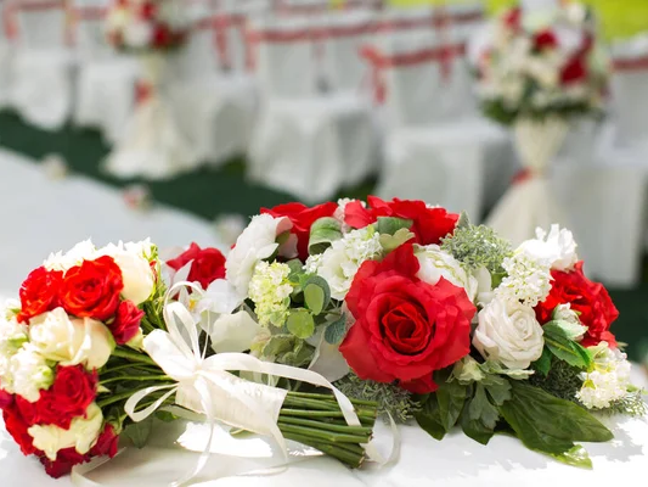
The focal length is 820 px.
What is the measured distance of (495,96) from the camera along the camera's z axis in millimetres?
3868

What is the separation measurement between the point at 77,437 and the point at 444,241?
0.59 meters

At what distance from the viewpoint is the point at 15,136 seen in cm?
725

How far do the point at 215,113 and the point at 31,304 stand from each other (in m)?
5.24

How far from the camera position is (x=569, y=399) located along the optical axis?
1.23 meters

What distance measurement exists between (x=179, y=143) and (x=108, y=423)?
5.18 m

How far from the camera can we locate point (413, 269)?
1.17m

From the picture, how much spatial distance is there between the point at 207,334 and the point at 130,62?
20.2 feet

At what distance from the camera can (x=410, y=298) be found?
3.77 ft

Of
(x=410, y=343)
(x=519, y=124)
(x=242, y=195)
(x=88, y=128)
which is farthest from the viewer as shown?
(x=88, y=128)

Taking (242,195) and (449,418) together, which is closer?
(449,418)

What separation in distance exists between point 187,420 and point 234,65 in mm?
5861

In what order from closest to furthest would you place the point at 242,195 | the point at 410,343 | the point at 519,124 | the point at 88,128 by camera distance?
the point at 410,343
the point at 519,124
the point at 242,195
the point at 88,128

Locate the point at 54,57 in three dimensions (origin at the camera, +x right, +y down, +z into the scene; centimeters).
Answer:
(-251, -172, 763)

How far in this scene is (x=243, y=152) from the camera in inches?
259

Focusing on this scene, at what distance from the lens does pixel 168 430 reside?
120cm

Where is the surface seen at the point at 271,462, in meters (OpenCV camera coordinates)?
(-0.07, 0.30, 1.12)

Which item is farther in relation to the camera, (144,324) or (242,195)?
(242,195)

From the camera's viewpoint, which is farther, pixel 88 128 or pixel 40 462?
pixel 88 128

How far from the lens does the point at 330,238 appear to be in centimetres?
125

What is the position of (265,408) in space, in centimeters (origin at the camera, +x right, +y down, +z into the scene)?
(-8, 22, 112)

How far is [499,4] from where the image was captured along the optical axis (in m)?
9.19

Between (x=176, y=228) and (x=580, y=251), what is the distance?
2.29m
